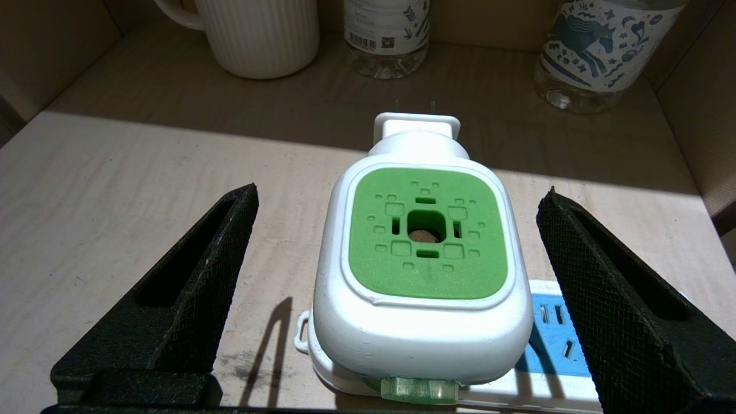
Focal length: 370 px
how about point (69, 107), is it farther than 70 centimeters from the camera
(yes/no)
No.
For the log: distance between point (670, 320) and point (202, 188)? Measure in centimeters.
24.1 centimeters.
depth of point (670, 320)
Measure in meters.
0.074 meters.
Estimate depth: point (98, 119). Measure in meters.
0.285 meters.
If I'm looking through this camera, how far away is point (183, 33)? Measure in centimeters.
36.2 centimeters.
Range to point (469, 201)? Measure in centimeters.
9.3 centimeters.
